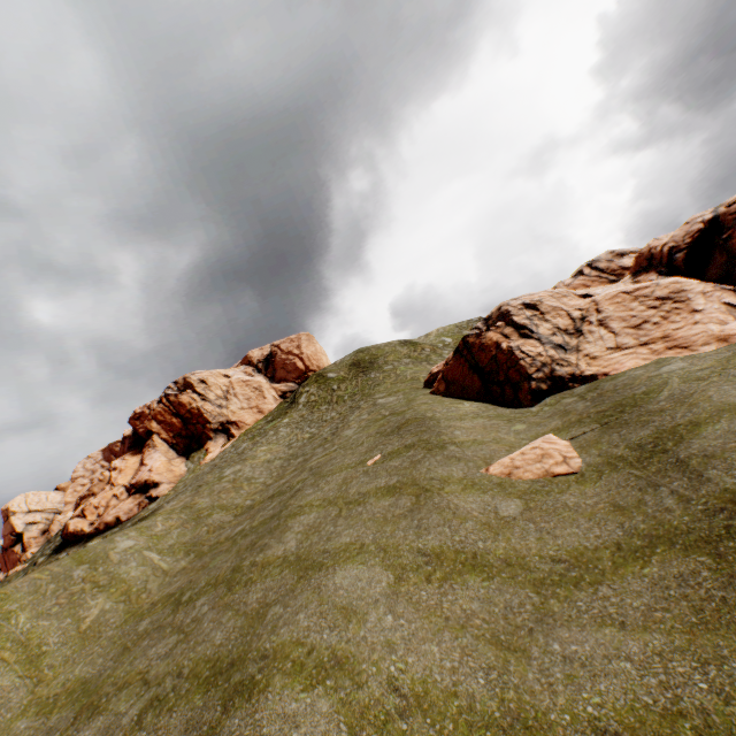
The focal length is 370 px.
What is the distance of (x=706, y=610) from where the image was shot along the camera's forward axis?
5.68 metres

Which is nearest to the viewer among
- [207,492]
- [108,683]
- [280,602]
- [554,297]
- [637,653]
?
[637,653]

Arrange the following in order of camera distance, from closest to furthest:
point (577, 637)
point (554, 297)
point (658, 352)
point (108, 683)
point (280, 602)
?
point (577, 637), point (280, 602), point (108, 683), point (658, 352), point (554, 297)

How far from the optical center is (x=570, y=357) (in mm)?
18844

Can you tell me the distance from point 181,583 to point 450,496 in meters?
11.8

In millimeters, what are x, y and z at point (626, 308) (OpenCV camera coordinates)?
(13132, -3013, 18719)

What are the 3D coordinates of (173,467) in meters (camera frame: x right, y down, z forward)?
(-20.89, 10.66, 39.44)

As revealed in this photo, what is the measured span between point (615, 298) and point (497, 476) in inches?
547

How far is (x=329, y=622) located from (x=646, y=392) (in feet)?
40.2

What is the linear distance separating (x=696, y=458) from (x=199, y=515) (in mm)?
23093

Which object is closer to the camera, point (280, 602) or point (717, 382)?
point (280, 602)

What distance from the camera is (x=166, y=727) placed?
7.77 metres

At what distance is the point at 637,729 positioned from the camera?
4.84 m

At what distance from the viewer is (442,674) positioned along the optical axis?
6523 millimetres

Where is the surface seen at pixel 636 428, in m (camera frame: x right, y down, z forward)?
(8.01, 1.80, 10.98)

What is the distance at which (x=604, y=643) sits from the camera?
6.05m

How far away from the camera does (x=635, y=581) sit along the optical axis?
22.3ft

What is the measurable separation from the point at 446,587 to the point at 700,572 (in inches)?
184

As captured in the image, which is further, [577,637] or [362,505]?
[362,505]

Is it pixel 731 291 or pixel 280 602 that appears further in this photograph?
pixel 731 291

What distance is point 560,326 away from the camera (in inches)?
814

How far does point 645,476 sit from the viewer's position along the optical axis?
29.4ft

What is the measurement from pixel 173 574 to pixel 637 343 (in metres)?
23.5
